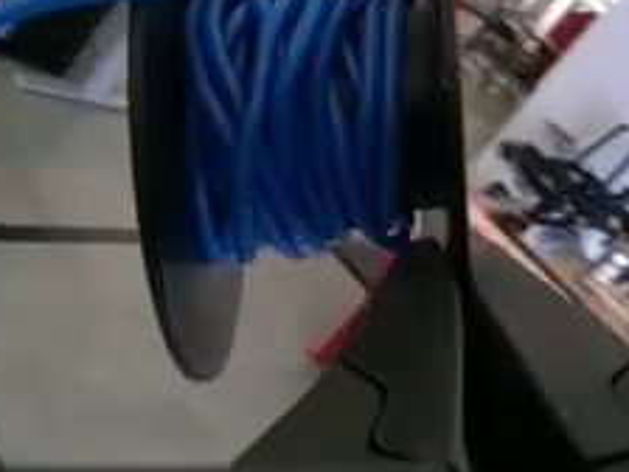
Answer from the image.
Distance of the surface at <68, 68> from the lens? Answer in a sentence.

The depth is 350.1 centimetres.

depth from camera for the small spool near <282, 150>
Answer in a sentence.

The depth is 11.7 centimetres.

i need the depth for the surface at <383, 161>
Answer in a sentence.

I'd say 11.6 centimetres.

what depth is the surface at <214, 434> at
Tell me briefly.

251.0 centimetres or so.

When you look at this picture and think about how far things are from the camera, which would you say is nearer, the surface at <380, 344> or the surface at <23, 279>? Answer in a sentence.

The surface at <380, 344> is in front.

